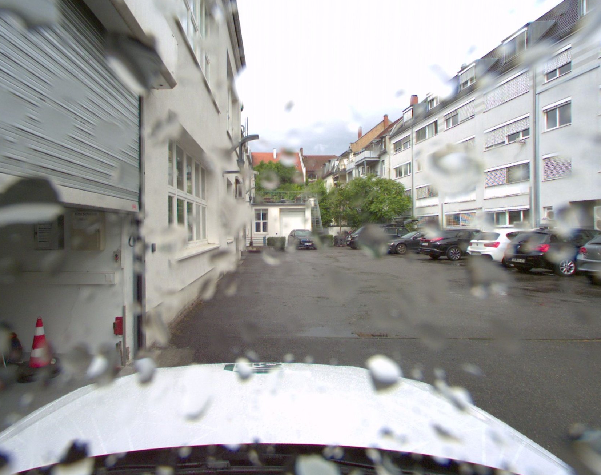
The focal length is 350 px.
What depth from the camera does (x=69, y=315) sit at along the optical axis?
3.65 meters

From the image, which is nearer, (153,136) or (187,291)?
(153,136)

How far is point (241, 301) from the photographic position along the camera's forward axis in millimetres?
6803

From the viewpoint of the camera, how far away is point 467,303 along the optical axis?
7342 mm

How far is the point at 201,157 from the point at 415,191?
3603 centimetres

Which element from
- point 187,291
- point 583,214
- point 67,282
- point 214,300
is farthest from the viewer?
point 583,214

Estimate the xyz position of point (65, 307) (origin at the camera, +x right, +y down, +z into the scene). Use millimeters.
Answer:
(-2667, 789, 3659)

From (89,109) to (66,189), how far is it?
0.78m

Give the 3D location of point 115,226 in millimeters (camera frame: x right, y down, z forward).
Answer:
(-2091, -117, 3701)

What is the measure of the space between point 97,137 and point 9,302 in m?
2.39

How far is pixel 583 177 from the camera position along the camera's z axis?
22.7 m

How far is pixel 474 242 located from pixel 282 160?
173ft

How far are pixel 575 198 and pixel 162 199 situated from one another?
2567 cm

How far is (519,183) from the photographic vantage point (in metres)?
27.3

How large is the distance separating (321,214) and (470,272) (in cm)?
3178

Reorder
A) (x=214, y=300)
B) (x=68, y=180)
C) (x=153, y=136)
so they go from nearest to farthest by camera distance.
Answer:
(x=68, y=180)
(x=153, y=136)
(x=214, y=300)

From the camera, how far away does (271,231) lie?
33.3m

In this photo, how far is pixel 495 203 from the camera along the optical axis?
2933 cm

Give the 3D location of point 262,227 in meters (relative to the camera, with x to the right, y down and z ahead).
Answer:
(-3.87, -0.92, 33.60)

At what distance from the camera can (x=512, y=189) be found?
27.9 m

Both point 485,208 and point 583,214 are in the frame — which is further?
point 485,208

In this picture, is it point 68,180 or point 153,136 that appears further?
point 153,136

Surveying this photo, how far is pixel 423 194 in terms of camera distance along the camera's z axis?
129ft
